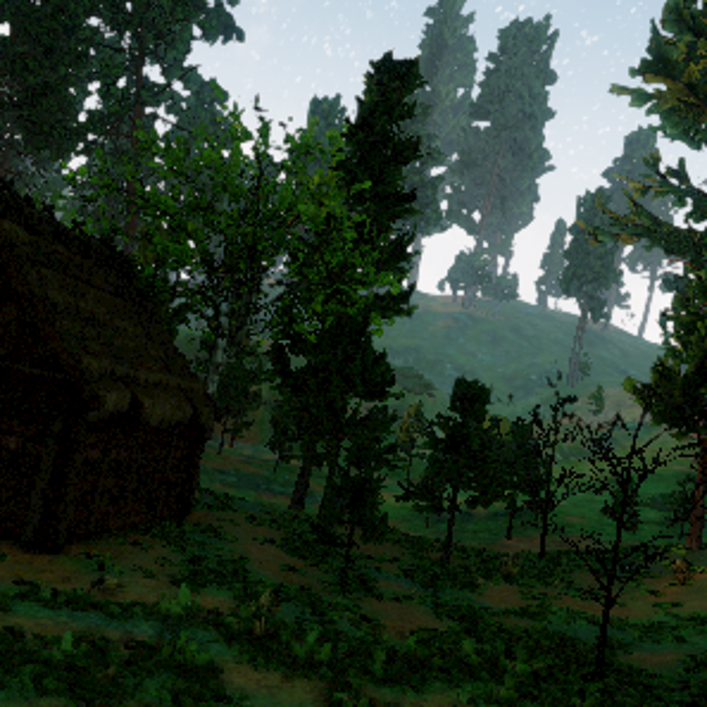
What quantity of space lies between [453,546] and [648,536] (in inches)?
721

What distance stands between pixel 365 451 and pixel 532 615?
5.65m

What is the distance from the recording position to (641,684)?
14.5 meters

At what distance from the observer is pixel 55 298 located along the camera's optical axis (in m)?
17.1

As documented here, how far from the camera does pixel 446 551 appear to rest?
83.7 feet

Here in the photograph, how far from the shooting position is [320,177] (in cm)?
2366

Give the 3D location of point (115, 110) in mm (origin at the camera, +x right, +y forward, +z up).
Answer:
(-19629, 59723, 19845)

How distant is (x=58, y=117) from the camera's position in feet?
212

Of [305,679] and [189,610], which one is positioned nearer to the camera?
[305,679]

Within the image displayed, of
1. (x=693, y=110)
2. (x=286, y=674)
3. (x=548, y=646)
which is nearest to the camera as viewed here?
(x=286, y=674)

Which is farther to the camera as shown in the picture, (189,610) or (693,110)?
(693,110)

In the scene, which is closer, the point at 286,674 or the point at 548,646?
the point at 286,674

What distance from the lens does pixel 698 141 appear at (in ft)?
237

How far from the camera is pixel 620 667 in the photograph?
15441 millimetres

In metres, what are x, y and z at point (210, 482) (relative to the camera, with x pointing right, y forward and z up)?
(-8.82, 45.44, -7.66)

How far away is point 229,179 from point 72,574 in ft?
39.5

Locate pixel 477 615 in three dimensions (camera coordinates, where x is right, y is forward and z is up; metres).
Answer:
(2.60, 17.34, -5.73)

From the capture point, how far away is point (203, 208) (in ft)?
86.2

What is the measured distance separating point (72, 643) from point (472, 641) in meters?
6.67

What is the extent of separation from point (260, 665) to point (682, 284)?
73365mm

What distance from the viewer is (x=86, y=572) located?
48.9 feet

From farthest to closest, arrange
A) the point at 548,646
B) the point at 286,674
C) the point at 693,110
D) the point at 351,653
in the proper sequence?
the point at 693,110 > the point at 548,646 > the point at 351,653 > the point at 286,674

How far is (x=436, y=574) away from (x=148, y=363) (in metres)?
10.5
